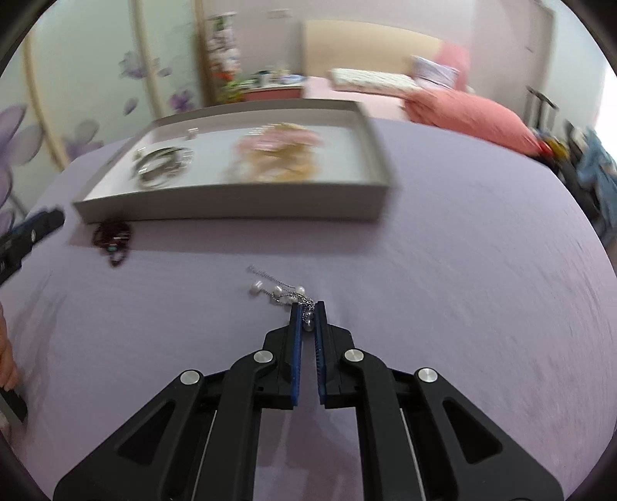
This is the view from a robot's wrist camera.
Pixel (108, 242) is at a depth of 16.6 cm.
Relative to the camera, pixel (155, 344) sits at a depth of 11.8 cm.
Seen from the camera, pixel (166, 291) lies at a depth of 14.1 cm.
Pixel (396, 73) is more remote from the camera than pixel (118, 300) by 139.0 cm.
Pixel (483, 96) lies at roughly 154.0 cm from the camera.
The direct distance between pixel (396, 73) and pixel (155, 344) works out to 228.2 cm.
